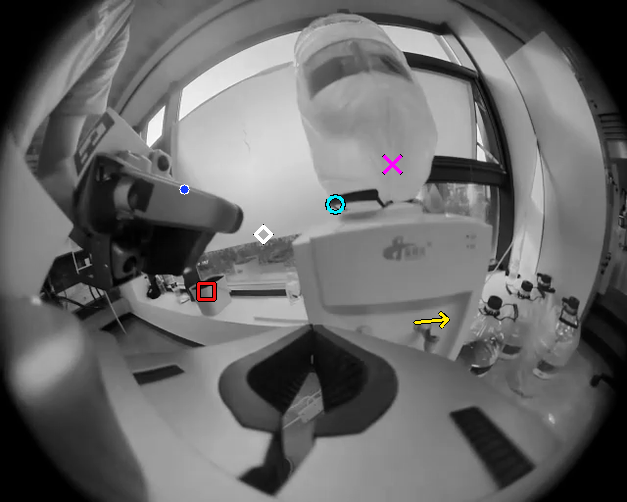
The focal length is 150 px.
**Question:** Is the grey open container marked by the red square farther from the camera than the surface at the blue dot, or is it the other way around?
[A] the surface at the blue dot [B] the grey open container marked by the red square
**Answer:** B

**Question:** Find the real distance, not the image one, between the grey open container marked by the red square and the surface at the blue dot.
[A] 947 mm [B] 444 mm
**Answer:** A

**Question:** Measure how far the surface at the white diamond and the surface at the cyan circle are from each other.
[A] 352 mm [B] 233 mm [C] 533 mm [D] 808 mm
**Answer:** D

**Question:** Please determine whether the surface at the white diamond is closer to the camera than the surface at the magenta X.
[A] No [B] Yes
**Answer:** A

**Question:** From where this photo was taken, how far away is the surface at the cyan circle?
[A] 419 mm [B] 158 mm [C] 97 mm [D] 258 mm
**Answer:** D

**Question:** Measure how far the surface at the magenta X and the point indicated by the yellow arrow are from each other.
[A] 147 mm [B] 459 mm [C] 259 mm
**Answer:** C

